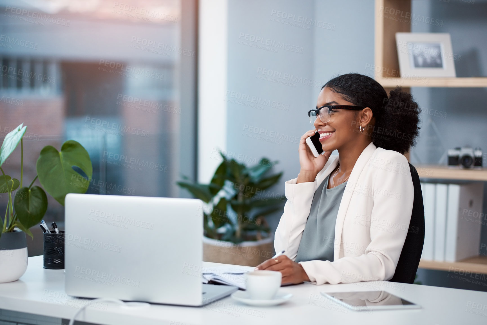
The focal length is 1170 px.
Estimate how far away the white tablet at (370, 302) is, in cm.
266.6
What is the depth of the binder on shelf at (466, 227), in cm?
380.1
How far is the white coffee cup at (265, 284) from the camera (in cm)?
263.7
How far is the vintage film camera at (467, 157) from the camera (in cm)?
383.6
